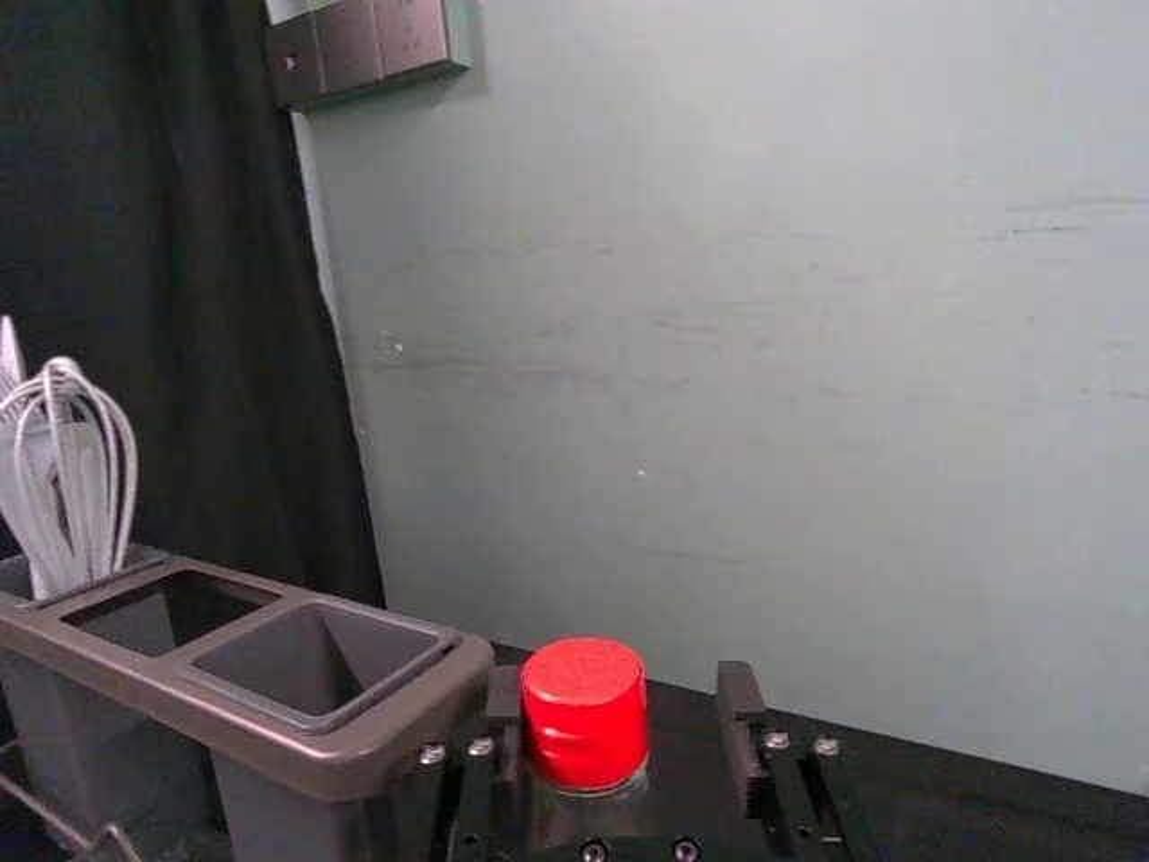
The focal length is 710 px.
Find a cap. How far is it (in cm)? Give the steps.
Position in the image: (584, 713)
Opposite edges: (580, 639), (589, 795)
Size in the image = sqrt((589 - 580)^2 + (795 - 639)^2) = 156 px
Actual size: about 3.6 cm
Depth = focal length * actual size / size in the image = 710 * 3.6 / 156 = 16.4 cm
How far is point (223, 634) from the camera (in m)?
0.215
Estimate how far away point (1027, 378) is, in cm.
57.3
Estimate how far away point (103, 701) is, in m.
0.266
